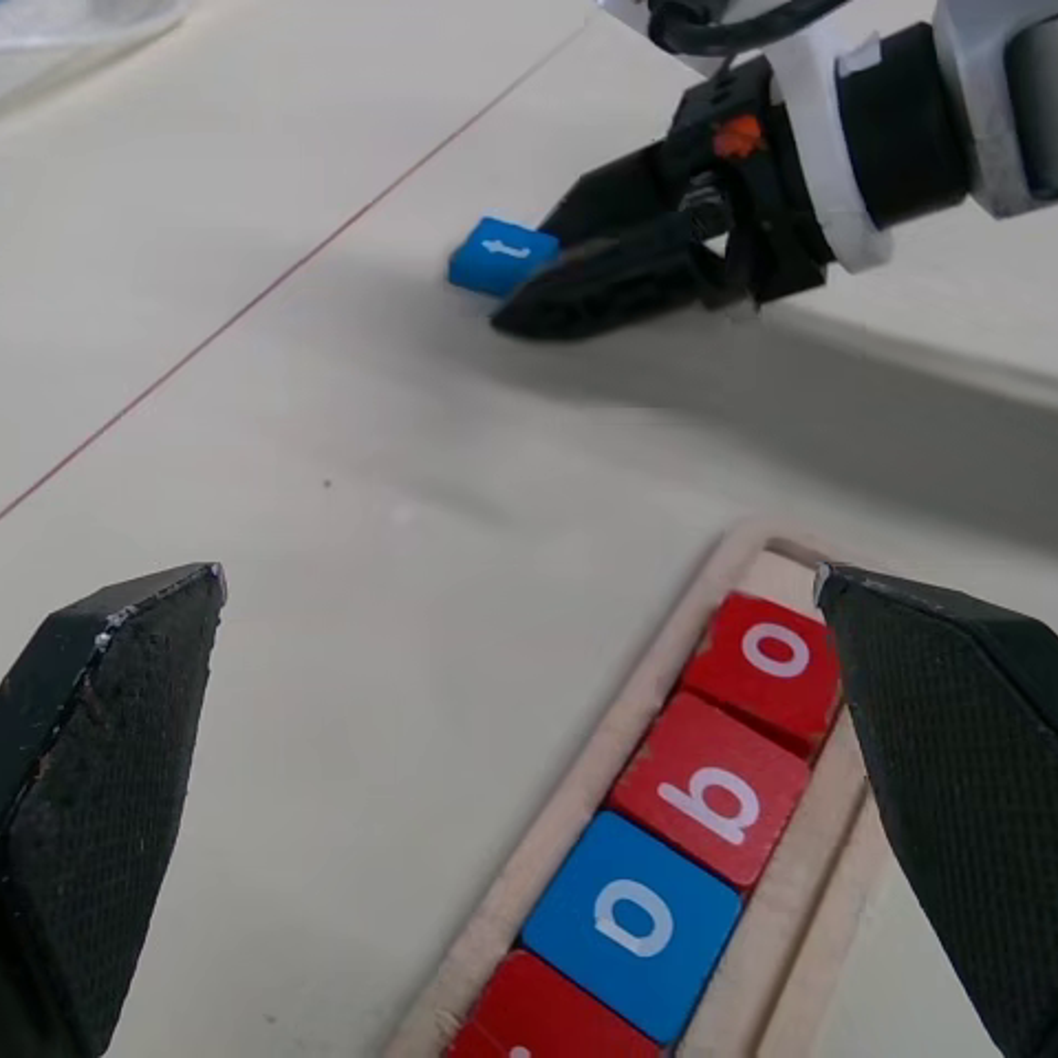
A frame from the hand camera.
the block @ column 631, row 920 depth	6.2 in.
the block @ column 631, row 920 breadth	1.2 in.
